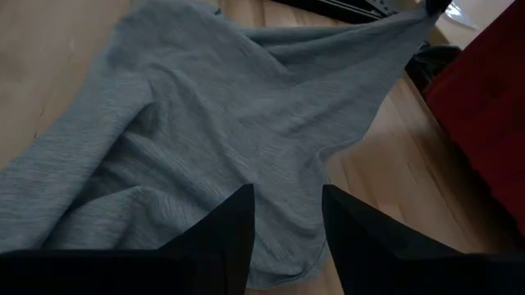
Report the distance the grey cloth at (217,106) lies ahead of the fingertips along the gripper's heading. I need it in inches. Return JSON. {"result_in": 5.3}
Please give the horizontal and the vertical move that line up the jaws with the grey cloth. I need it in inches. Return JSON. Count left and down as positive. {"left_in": 2.0, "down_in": -0.3}
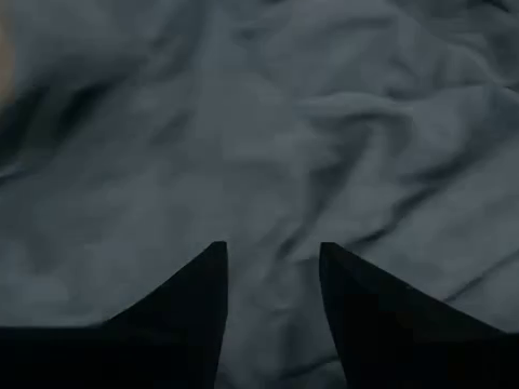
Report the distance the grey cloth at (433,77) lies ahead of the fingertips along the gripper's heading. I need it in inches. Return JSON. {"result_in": 3.8}
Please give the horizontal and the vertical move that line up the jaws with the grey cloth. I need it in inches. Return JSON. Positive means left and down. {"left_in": -3.5, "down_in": -2.0}
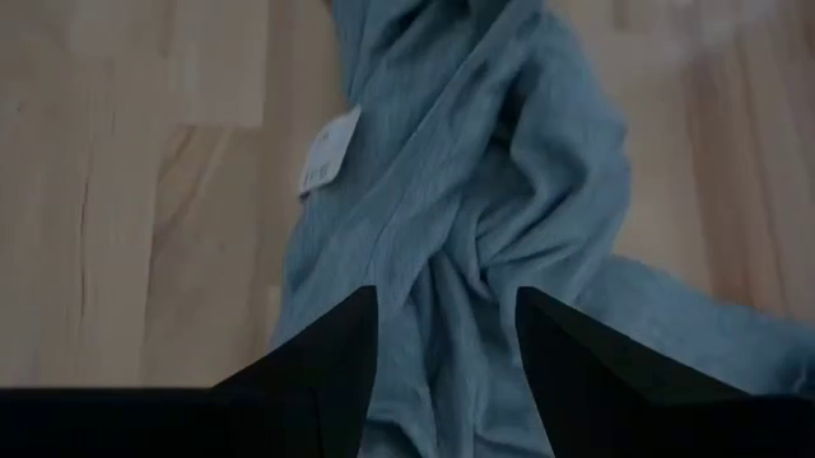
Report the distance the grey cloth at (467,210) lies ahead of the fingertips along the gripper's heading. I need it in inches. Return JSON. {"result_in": 2.6}
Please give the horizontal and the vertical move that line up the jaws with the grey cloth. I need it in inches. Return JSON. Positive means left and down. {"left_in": -0.5, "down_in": -0.1}
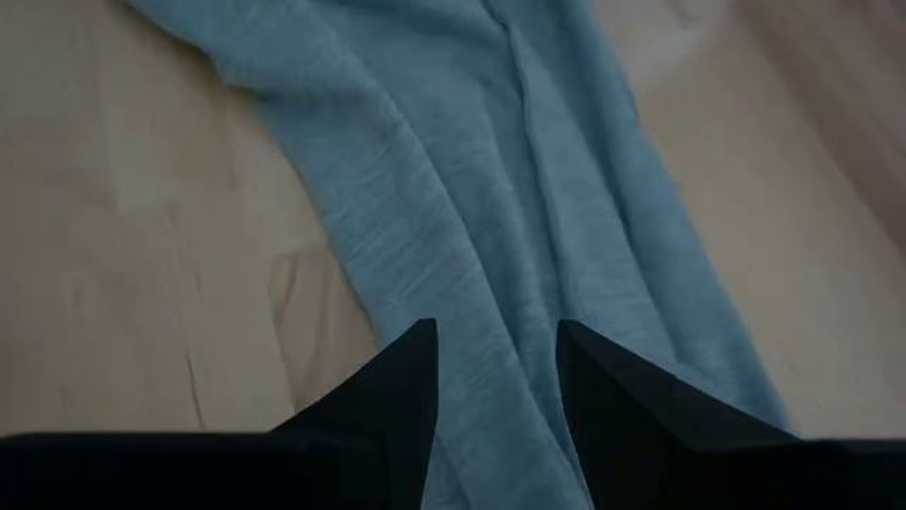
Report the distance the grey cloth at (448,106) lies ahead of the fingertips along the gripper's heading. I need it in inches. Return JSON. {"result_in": 4.7}
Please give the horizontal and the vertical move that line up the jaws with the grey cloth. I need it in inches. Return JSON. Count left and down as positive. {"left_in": 0.5, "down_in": -1.8}
